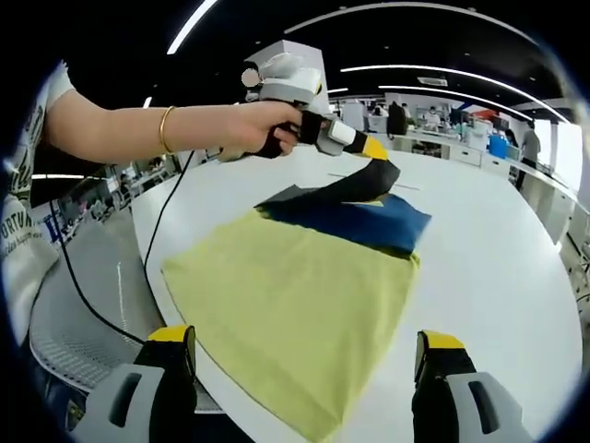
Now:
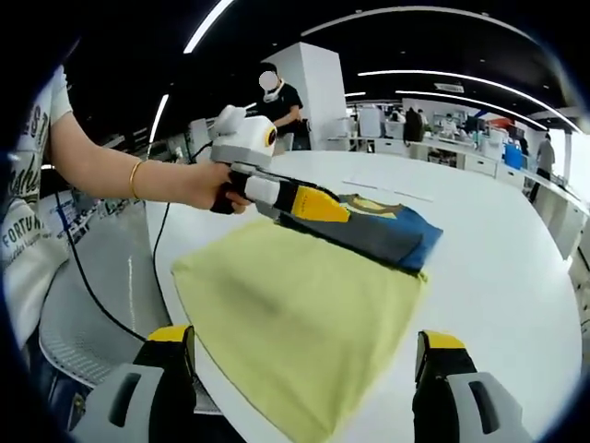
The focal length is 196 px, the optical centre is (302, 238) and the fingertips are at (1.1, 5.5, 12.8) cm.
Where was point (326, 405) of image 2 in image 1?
[330, 394]
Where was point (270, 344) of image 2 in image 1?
[267, 336]
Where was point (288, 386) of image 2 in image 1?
[289, 377]
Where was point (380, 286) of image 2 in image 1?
[373, 271]
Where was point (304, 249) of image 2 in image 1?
[294, 240]
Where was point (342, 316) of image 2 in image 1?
[337, 302]
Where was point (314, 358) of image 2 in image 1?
[313, 347]
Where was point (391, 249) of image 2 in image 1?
[381, 235]
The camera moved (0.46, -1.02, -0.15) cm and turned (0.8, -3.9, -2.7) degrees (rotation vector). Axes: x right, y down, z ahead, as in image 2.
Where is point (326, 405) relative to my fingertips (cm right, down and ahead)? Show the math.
Match in image 1: (330, 394)
Lens distortion: too large to triangulate
Depth ≈ 11.8 cm
Right of the camera ≈ 1.9 cm
Down from the camera ≈ 13.9 cm
From the fingertips = (right, down, depth) - fingertips = (1.9, 13.9, 11.8) - (1.1, 5.5, 12.8) = (0.8, 8.4, -1.0) cm
Between the fingers? no
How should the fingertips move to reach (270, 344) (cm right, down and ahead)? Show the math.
Match in image 1: (267, 336)
Lens distortion: too large to triangulate
Depth ≈ 17.7 cm
Right of the camera ≈ -3.3 cm
Down from the camera ≈ 10.9 cm
From the fingertips = (right, down, depth) - fingertips = (-3.3, 10.9, 17.7) - (1.1, 5.5, 12.8) = (-4.4, 5.4, 4.9) cm
Between the fingers? no
